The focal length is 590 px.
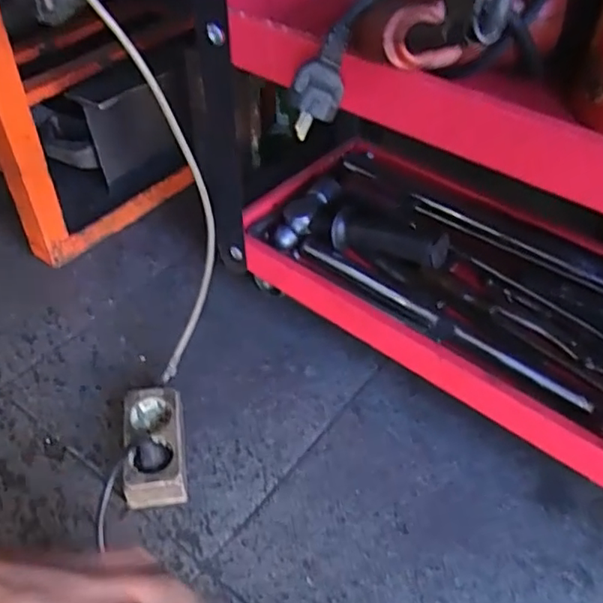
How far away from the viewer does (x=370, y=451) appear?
578 millimetres

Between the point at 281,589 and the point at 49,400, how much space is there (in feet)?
1.009

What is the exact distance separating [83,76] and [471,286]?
56.7 cm

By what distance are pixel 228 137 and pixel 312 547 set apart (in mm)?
536

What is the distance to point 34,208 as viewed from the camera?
0.684m

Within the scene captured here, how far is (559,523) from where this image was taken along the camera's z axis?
1.737 feet

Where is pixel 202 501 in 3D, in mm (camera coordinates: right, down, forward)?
(-91, 185, 530)

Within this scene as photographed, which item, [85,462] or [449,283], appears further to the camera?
[449,283]

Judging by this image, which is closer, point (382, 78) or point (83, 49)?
point (382, 78)

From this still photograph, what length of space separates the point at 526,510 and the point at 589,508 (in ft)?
0.198

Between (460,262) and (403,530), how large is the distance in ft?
0.951

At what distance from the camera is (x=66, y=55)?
2.699 feet

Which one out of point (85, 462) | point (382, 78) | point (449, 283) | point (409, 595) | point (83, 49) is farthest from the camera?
point (83, 49)

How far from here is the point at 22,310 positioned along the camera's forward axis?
0.687m

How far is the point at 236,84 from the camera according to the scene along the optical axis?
2.431ft

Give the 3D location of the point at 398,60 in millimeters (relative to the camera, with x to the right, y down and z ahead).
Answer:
(55, -135, 344)

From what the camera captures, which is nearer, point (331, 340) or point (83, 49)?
point (331, 340)

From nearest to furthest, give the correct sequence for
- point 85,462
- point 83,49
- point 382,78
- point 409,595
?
point 382,78 → point 409,595 → point 85,462 → point 83,49

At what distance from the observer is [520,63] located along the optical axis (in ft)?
1.497

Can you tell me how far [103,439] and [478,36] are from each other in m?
0.476

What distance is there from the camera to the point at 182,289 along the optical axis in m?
0.733

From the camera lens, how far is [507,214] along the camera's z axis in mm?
693

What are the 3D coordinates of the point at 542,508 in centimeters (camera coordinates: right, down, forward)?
(22.3, 19.1, 53.9)
